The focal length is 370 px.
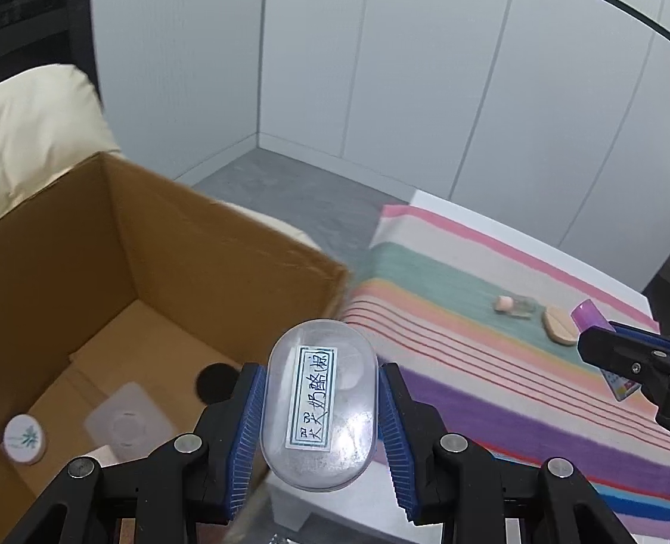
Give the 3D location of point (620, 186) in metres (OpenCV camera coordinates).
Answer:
(0.978, -0.296, 0.942)

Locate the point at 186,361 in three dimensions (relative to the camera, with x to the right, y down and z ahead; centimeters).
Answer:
(-17.1, 10.3, 38.8)

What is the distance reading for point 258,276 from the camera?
28.7cm

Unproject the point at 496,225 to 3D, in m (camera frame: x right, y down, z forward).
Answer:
(0.289, -0.084, 0.606)

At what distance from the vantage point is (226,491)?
63 millimetres

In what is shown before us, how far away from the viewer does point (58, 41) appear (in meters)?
1.550

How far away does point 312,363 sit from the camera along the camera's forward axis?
113mm

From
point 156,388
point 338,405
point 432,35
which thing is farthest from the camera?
point 432,35

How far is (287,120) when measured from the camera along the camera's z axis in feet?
4.783

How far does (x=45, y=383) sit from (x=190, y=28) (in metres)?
1.117

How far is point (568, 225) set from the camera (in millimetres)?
1136

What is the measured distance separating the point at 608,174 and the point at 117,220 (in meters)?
1.335

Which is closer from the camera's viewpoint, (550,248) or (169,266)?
(169,266)

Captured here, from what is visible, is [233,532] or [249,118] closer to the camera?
[233,532]

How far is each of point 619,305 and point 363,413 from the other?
25.52 inches

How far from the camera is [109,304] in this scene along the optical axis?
38.6 centimetres

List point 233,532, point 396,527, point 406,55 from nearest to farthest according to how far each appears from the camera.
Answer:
point 396,527, point 233,532, point 406,55

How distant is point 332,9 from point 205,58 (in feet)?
1.587

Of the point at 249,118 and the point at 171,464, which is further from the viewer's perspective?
the point at 249,118

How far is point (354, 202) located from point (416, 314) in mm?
1002

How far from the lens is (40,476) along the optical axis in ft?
0.798

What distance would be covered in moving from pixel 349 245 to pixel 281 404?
3.677 ft

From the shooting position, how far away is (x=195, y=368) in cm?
38.5
